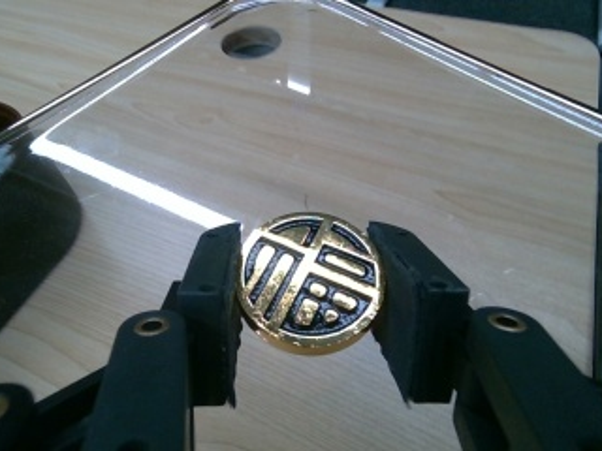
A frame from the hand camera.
> i need the depth for point (397, 337)
Report lengths in metres. A rough figure will do. Leave out the unit.
0.08
> What's the distance from my viewpoint to point (369, 299) (metres)? A rough figure will do. Leave out the unit.
0.09
> Going by depth from the camera, is point (63, 160) the nearer one relative to point (17, 288)?
No
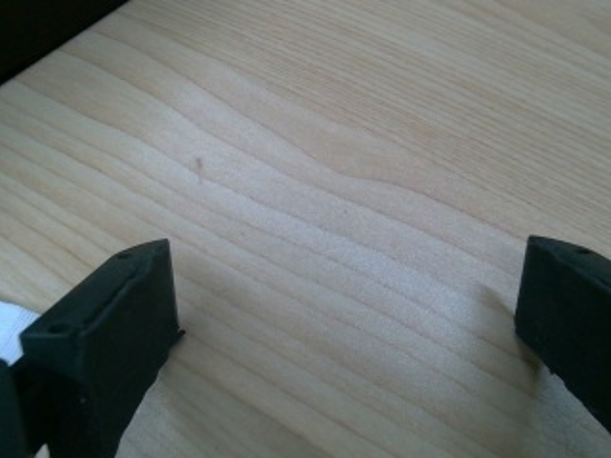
> i need the depth for point (88, 58)
Report lengths in metres. A rough figure will do. Leave out the unit.
0.15
> What's the distance from my viewpoint to point (359, 214) (metres)? A rough figure will do. Leave out the unit.
0.11
> Going by depth from the camera, is point (342, 46) the nearer one relative to point (421, 226)?
No
